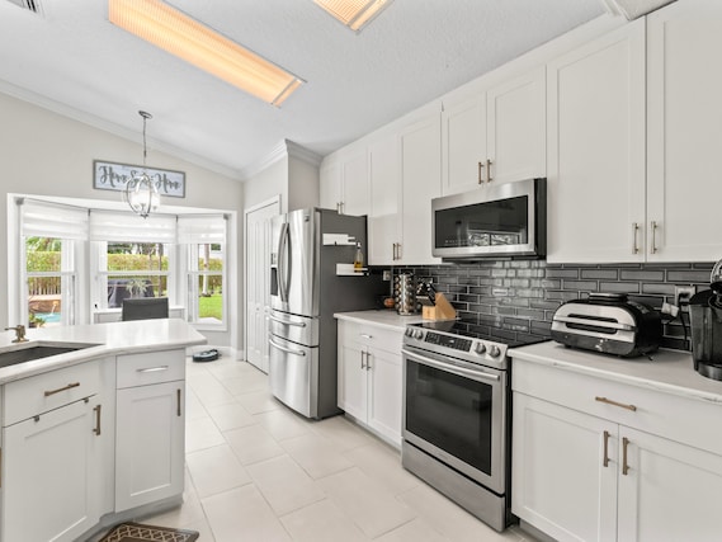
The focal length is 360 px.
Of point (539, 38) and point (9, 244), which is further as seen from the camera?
point (9, 244)

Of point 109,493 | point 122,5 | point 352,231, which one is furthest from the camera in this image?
point 352,231

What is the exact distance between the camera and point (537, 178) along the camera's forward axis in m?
2.04

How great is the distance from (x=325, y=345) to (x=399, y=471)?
1.20 meters

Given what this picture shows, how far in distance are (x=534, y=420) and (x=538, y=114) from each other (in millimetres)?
1651

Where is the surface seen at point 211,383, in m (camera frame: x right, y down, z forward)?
(-1.71, 1.30, 4.26)

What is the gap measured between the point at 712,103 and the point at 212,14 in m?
2.61

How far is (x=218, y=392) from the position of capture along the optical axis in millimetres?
3961

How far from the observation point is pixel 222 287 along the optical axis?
5.66 meters

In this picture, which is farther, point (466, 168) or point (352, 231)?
point (352, 231)

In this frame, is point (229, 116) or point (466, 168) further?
point (229, 116)

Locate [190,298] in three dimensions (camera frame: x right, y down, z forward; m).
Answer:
(-2.58, 0.43, 5.66)

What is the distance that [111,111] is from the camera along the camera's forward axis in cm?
403

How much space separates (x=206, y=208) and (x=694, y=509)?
5.44m

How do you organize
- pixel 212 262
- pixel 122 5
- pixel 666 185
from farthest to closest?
pixel 212 262
pixel 122 5
pixel 666 185

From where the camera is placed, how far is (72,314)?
191 inches

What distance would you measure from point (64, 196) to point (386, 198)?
3.57m

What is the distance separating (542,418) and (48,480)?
7.21ft

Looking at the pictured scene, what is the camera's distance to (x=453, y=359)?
6.70 ft

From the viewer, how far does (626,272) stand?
1.96 meters

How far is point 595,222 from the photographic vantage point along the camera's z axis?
1820mm

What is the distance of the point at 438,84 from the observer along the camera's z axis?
2584mm

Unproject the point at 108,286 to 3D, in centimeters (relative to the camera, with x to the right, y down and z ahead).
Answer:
(-346, 21, 516)
